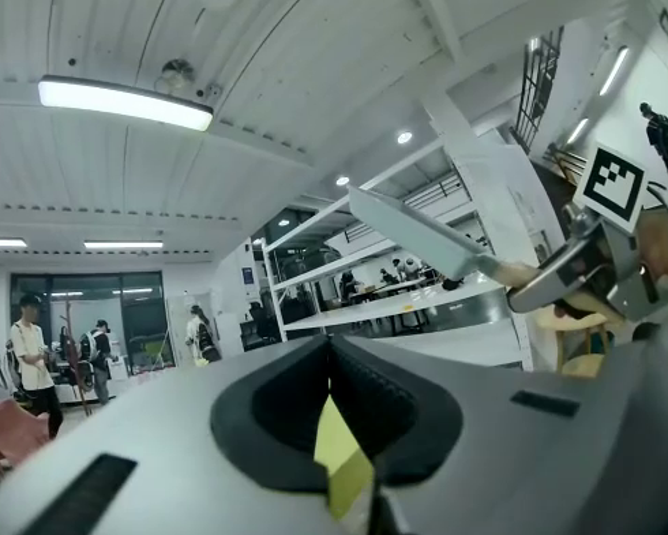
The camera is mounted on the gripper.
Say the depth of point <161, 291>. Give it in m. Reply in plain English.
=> The camera is 3.82 m from point <161, 291>.
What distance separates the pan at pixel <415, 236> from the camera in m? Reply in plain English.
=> Close to 0.21 m.
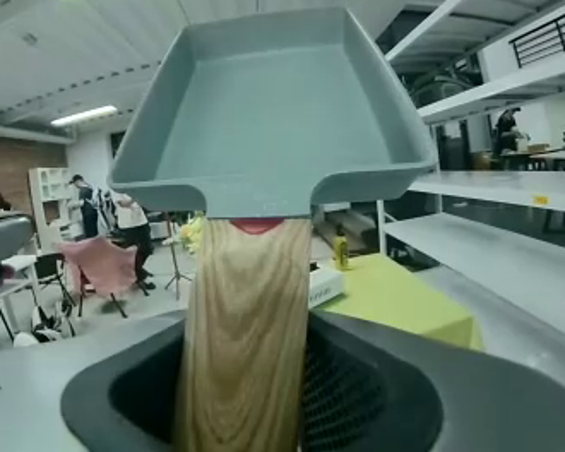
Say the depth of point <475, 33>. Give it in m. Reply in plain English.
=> The camera is 1.09 m from point <475, 33>.
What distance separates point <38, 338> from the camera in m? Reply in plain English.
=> Close to 1.27 m.
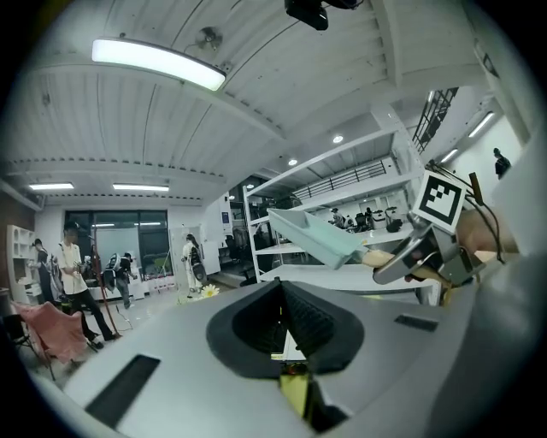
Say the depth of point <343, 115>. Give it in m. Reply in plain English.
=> The camera is 1.45 m from point <343, 115>.
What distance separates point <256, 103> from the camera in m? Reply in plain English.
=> Close to 1.37 m.
